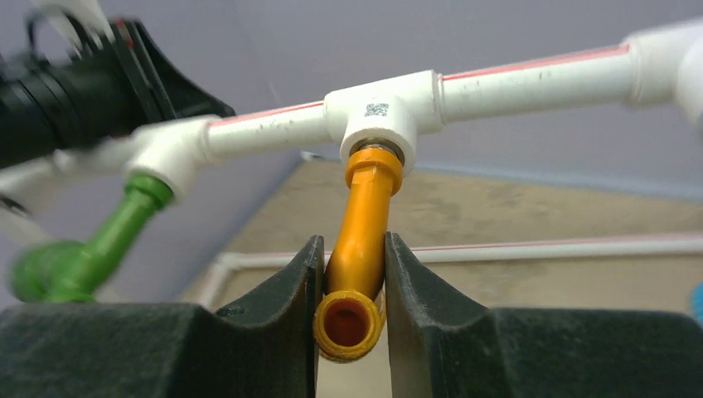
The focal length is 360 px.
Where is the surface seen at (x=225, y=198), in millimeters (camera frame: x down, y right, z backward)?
(-14, -293, -790)

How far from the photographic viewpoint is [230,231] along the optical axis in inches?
31.80

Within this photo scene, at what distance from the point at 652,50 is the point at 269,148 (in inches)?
7.75

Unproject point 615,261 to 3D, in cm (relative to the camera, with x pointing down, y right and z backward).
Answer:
(7.9, 36.0, -49.8)

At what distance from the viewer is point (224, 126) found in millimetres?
230

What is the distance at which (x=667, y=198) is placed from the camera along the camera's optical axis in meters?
0.551

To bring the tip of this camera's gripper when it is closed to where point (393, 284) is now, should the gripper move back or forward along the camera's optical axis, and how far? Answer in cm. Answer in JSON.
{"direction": "back", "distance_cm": 5.1}

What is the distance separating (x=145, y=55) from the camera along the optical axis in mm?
270

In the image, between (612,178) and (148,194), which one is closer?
(148,194)

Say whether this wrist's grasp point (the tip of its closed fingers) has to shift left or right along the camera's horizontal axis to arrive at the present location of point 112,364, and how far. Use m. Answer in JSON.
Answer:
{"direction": "left", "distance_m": 0.020}

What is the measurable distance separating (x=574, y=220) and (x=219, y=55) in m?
0.723

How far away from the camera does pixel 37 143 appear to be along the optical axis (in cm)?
22.8

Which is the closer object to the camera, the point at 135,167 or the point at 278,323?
the point at 278,323

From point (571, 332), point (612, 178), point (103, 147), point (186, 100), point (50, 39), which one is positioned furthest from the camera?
point (612, 178)

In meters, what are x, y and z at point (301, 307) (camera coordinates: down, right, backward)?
(0.022, -0.012, -0.079)

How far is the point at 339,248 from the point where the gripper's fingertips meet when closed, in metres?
0.014

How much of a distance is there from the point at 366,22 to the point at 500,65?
0.798 ft

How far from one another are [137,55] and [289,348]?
283 millimetres

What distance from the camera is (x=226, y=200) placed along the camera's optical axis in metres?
0.797

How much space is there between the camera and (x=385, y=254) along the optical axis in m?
0.128

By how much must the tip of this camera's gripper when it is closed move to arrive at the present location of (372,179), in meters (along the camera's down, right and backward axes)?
(-0.026, 0.008, -0.009)

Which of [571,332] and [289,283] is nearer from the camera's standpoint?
[571,332]

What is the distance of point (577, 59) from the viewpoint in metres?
0.166

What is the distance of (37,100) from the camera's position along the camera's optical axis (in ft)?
0.730

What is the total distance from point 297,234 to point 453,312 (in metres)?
0.670

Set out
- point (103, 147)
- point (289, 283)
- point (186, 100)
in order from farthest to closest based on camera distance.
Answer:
1. point (186, 100)
2. point (103, 147)
3. point (289, 283)

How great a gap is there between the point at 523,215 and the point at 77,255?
23.50 inches
